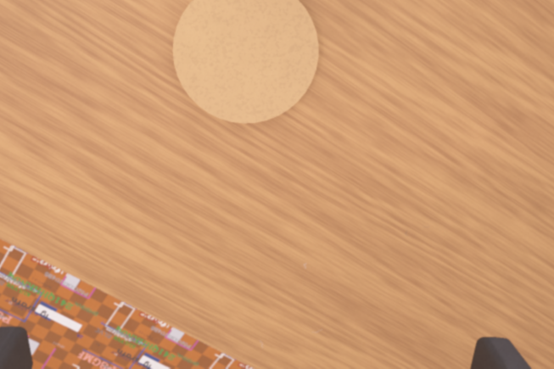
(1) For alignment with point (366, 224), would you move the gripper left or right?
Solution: right
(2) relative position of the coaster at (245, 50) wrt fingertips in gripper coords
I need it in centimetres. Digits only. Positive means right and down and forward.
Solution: [-0.7, -0.9, 25.2]
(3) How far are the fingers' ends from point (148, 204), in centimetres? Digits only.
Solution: 28.2
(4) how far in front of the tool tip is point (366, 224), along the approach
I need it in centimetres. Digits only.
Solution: 25.5
